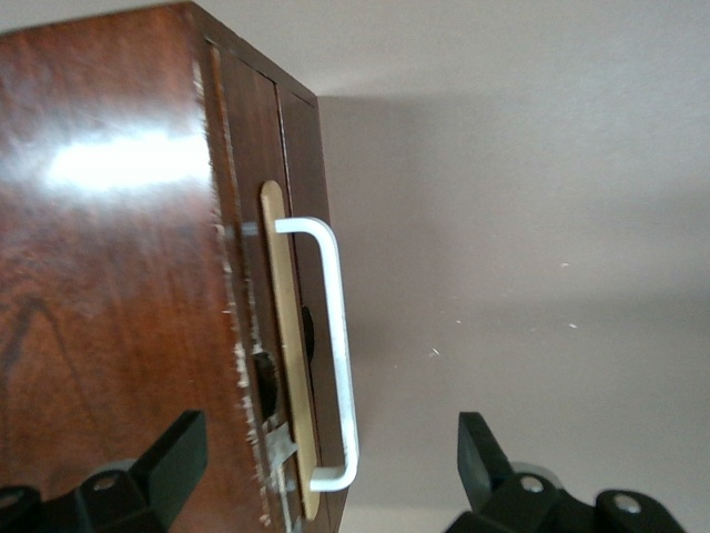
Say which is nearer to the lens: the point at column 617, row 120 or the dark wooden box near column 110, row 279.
the dark wooden box near column 110, row 279
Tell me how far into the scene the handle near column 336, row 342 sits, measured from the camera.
23.8 centimeters
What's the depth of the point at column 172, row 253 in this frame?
18.4 centimeters
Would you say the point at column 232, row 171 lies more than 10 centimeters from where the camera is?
yes
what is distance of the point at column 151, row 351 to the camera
19.6 centimeters
